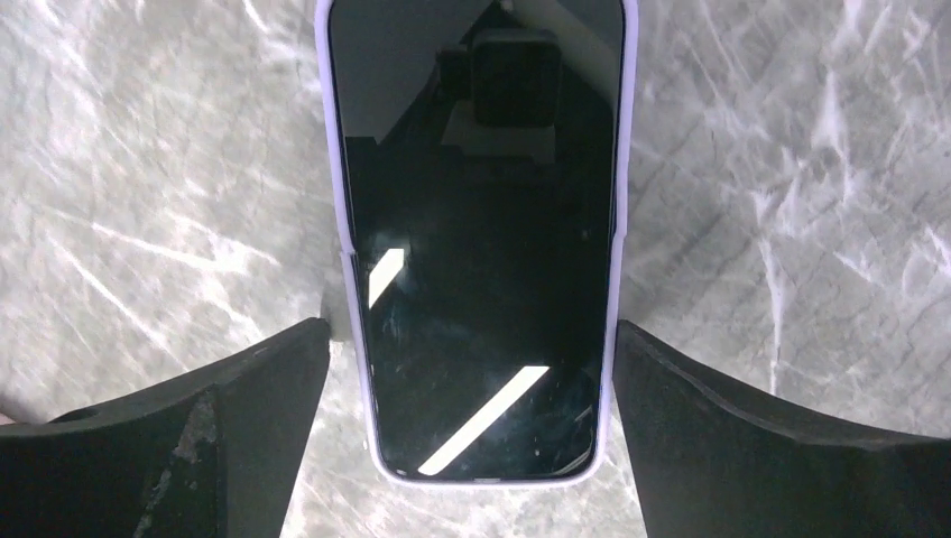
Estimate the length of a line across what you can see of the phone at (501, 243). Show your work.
Physical size ≈ 7.8 cm
Opposite edges: (341, 243), (622, 243)
Size in pixels = 622 - 341 = 281 px
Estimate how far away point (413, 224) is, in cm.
13.1
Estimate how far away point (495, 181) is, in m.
0.127
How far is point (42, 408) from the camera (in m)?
0.165
